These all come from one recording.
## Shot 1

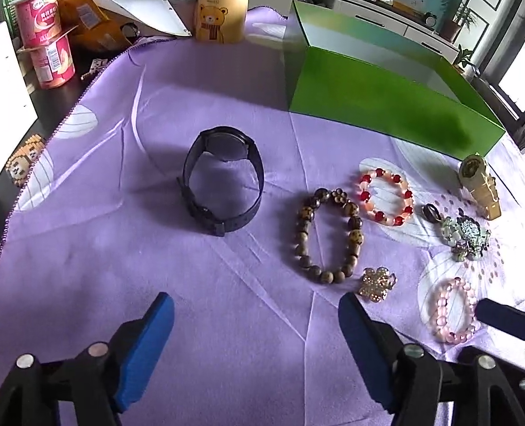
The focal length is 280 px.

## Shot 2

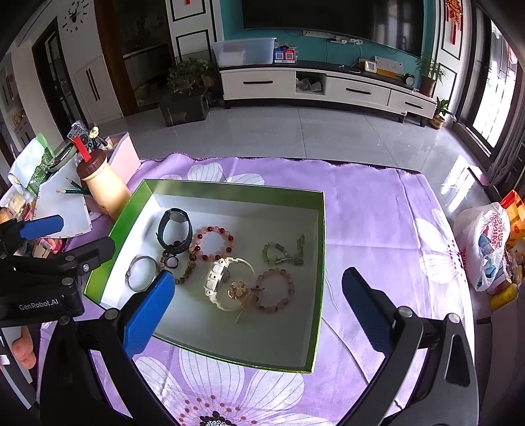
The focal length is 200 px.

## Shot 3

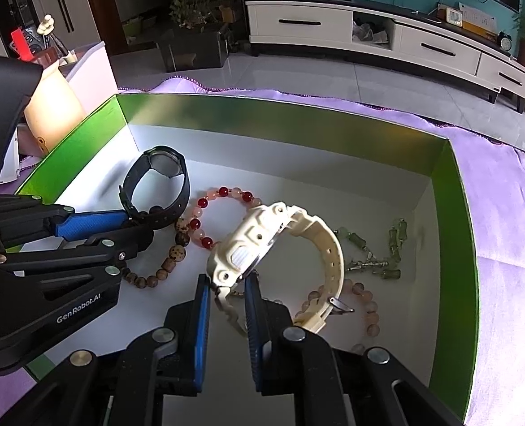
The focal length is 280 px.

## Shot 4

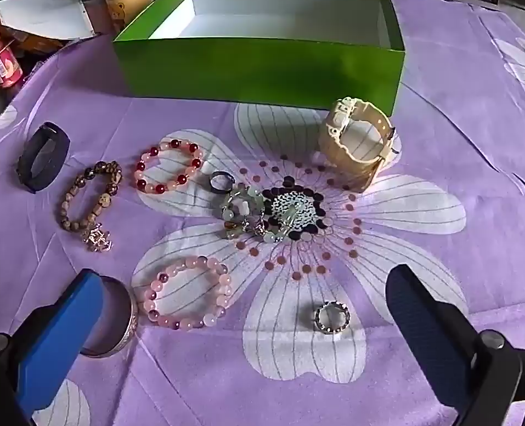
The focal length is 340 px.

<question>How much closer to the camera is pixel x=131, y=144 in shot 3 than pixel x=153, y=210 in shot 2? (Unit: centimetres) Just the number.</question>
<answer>7.0</answer>
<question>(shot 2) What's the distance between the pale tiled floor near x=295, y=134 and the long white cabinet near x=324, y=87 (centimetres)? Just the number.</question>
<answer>56.4</answer>
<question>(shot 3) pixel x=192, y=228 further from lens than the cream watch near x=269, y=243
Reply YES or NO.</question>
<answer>YES</answer>
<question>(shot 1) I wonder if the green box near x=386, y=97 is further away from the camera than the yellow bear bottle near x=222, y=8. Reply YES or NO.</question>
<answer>NO</answer>
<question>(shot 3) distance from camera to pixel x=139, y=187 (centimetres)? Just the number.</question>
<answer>23.1</answer>
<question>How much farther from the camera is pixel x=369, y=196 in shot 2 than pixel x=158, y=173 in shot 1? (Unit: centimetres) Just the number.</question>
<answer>14.6</answer>
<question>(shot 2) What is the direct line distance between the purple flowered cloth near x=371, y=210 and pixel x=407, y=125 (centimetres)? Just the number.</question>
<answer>188.6</answer>
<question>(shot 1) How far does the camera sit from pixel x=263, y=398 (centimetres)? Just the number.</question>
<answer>12.1</answer>
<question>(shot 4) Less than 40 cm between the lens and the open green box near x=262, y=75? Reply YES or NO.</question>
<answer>YES</answer>
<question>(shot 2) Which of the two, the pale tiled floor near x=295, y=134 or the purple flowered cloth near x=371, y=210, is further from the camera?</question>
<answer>pale tiled floor</answer>
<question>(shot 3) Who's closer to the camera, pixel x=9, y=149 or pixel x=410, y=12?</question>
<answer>pixel x=9, y=149</answer>
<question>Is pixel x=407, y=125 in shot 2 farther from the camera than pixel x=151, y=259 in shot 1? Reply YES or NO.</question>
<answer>YES</answer>
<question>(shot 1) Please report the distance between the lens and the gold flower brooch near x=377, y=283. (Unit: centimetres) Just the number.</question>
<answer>16.0</answer>
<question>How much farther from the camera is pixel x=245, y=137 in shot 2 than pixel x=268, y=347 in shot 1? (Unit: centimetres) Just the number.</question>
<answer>115.3</answer>
